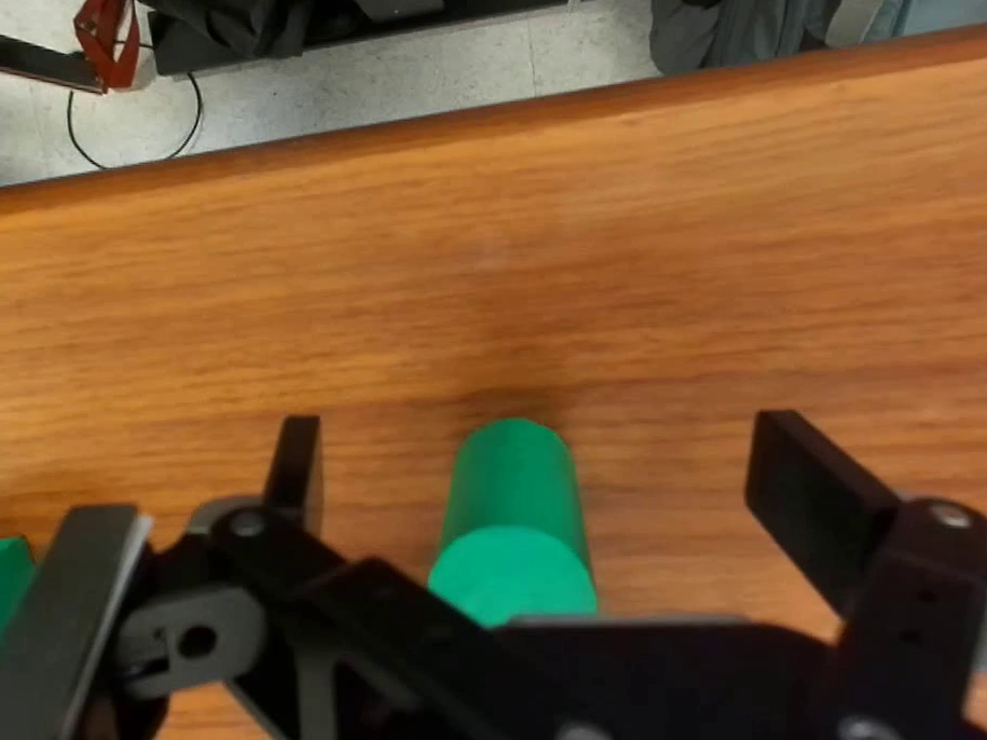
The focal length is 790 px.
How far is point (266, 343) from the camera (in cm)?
20.1
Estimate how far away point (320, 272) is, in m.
0.195
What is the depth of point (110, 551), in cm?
10.5
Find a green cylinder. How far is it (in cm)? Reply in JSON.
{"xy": [509, 571], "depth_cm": 14.1}
